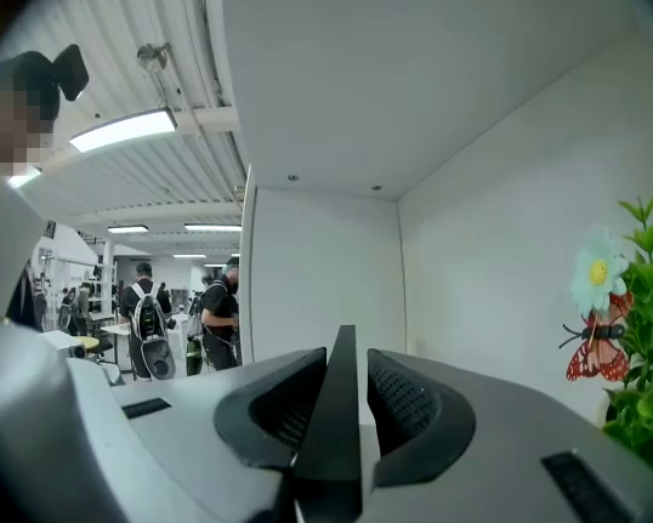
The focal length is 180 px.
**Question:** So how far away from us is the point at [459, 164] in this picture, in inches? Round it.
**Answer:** Around 7 in.

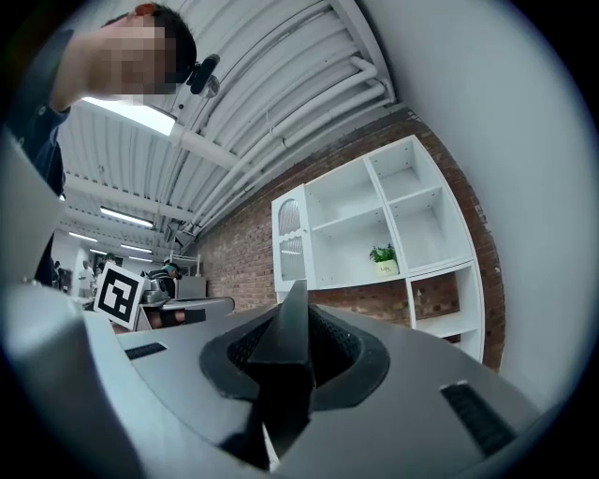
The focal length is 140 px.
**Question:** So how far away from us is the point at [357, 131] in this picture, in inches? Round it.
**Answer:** Around 43 in.

